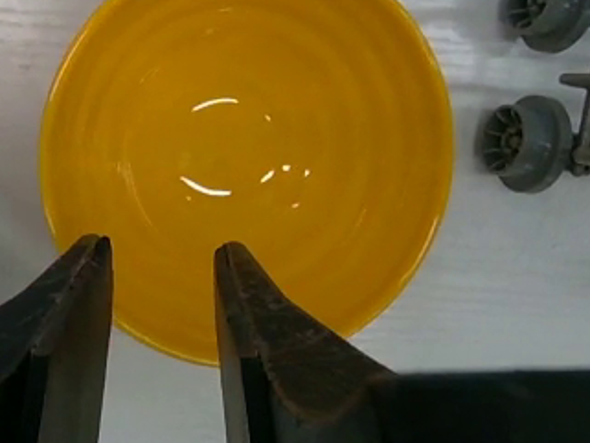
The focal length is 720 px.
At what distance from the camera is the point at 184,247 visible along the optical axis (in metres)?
0.235

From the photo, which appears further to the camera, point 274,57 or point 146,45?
point 274,57

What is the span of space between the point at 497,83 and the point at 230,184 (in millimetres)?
116

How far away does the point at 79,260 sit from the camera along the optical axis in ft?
0.413

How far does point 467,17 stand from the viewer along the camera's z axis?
278mm

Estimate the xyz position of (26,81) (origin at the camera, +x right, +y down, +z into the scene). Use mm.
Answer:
(-89, -46, 228)

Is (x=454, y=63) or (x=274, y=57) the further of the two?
(x=454, y=63)

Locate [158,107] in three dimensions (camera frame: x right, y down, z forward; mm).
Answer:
(-44, -37, 227)

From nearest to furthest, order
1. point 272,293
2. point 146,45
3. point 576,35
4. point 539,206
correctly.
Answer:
point 272,293
point 146,45
point 576,35
point 539,206

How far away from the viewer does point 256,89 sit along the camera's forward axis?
0.782 feet

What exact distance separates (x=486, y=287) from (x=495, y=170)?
51 mm

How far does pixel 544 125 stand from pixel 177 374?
0.519 feet

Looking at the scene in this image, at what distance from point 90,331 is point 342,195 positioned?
5.53 inches

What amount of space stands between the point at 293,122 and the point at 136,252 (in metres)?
0.068

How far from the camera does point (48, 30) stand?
0.746ft

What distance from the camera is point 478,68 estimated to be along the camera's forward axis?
0.930ft

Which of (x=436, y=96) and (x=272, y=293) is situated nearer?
(x=272, y=293)

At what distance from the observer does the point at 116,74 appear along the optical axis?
0.208 meters

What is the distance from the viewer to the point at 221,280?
0.400 feet

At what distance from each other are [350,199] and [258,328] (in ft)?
0.497

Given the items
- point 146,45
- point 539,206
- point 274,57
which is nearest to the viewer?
point 146,45

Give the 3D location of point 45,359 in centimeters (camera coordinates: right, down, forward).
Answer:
(-3.0, 1.7, 8.4)

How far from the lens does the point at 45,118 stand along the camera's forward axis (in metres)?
0.188
